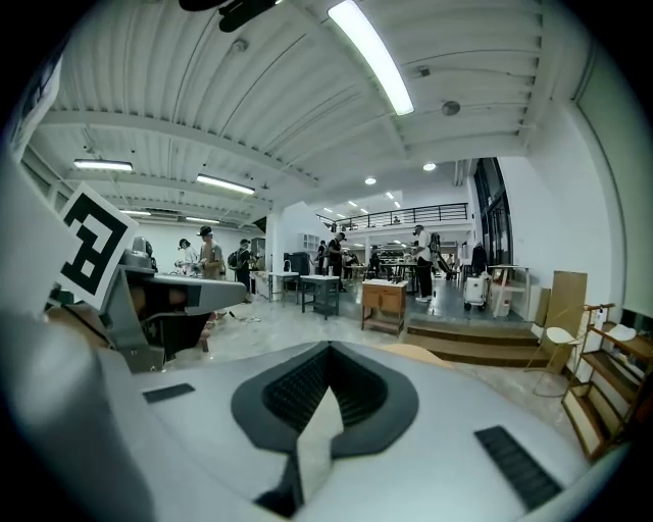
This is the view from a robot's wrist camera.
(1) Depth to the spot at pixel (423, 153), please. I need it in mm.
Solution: 1856 mm
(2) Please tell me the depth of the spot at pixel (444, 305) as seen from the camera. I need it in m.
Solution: 2.443 m
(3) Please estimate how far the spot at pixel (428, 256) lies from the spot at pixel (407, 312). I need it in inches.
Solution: 50.1 in
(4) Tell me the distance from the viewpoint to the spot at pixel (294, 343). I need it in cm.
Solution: 185.5 cm
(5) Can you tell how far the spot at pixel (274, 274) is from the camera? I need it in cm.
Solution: 356.7 cm
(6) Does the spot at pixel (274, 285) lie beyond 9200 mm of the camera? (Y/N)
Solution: N
